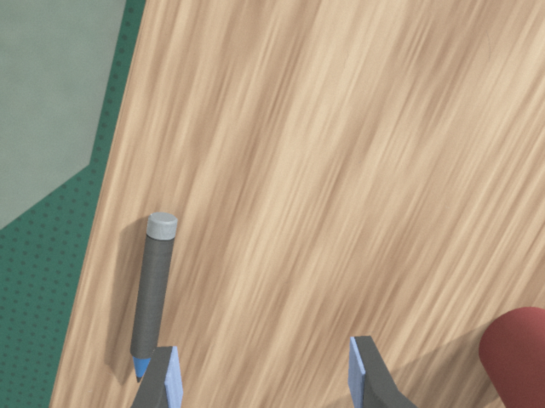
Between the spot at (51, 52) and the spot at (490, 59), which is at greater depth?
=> The spot at (51, 52).
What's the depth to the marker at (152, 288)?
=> 24.5 cm.
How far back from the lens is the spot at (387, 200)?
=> 25.4 cm.
